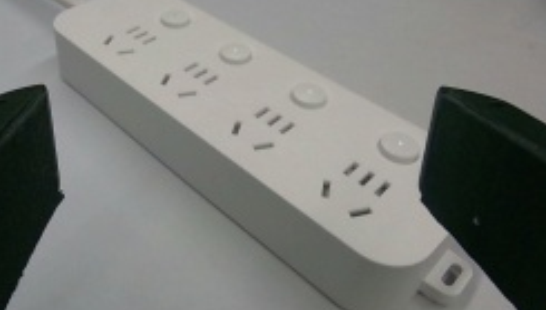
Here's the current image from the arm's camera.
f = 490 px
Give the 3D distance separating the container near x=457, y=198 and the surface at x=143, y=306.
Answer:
I can't tell, because I don't see any container.
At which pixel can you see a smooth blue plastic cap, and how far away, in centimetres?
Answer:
I don't see a smooth blue plastic cap.
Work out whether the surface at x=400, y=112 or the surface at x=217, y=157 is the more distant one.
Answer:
The surface at x=400, y=112
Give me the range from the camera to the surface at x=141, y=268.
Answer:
17.5 centimeters
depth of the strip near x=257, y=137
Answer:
18.7 centimeters
